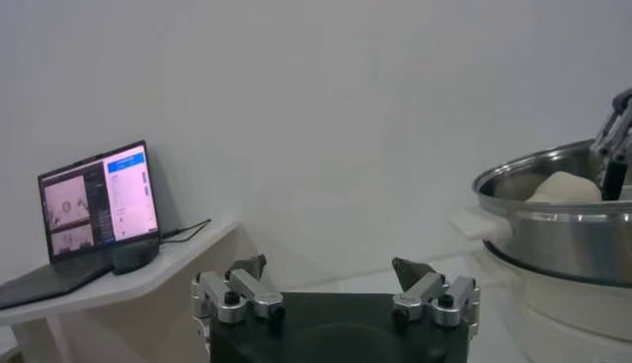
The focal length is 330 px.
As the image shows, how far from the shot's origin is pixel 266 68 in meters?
0.73

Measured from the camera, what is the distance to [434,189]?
28.00 inches

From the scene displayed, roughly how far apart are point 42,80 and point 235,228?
63.9 cm

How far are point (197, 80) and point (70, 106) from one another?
37.3cm

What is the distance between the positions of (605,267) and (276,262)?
0.67 metres

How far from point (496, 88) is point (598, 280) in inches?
19.05

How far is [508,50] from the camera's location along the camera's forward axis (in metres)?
0.63

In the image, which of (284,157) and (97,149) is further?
(97,149)

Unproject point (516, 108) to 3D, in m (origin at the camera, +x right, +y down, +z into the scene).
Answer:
(0.400, -0.148, 0.647)

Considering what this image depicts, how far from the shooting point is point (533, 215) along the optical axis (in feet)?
0.96

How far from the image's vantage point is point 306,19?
692 millimetres

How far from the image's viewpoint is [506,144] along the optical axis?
66.4 cm

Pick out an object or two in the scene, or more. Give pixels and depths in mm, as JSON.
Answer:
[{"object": "laptop", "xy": [99, 202], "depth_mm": 835}]

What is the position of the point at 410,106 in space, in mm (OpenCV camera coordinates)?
(196, -163, 687)

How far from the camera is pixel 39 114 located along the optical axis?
86.1cm

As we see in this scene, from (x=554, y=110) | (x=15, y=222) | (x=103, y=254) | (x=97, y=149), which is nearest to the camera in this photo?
(x=554, y=110)

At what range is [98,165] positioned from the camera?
0.84 meters

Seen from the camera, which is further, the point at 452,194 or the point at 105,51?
the point at 105,51
